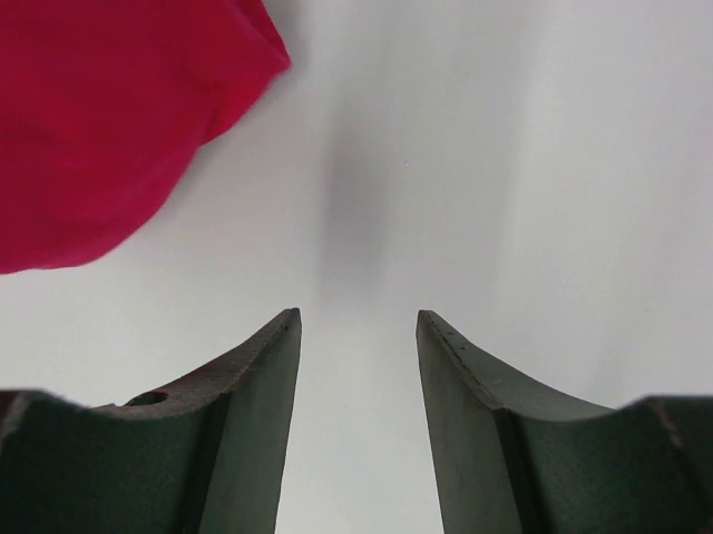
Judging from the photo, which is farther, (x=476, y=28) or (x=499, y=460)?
(x=476, y=28)

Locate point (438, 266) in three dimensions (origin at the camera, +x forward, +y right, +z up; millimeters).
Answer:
(242, 43, 2)

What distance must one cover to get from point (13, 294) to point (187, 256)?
0.114m

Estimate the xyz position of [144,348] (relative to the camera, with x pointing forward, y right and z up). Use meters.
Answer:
(0.264, -0.133, -0.048)

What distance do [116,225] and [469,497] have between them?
0.218 metres

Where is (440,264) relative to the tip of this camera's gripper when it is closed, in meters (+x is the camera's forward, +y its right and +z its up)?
(0.092, 0.045, 0.020)

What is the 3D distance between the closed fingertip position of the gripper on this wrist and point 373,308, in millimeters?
101

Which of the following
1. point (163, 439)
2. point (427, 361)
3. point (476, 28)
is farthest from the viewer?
point (476, 28)

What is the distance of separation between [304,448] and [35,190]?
0.682 ft

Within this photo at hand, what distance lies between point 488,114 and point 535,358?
0.458ft

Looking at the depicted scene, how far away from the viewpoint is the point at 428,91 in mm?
222

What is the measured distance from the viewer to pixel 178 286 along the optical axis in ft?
0.831

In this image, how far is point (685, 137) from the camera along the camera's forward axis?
221 millimetres

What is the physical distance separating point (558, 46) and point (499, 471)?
221mm

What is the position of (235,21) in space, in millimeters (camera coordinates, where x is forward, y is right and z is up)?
(200, -58, 115)

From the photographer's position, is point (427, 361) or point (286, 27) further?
point (286, 27)

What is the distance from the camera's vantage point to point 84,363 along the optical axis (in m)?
0.269

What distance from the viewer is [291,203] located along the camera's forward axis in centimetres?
23.9

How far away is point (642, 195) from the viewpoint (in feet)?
0.748

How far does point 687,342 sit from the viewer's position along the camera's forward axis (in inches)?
9.63

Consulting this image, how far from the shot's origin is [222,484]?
69mm

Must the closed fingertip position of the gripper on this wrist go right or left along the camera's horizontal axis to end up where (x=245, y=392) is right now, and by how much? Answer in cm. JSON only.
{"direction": "left", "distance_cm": 2.1}

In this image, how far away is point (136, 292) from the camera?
0.256 metres

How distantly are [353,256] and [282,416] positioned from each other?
0.135 metres

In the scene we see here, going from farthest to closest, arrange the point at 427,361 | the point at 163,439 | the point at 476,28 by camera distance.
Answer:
the point at 476,28 > the point at 427,361 > the point at 163,439

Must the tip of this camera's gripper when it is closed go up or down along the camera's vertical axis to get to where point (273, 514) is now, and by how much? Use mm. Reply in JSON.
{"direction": "down", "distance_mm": 44}

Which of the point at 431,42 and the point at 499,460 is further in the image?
the point at 431,42
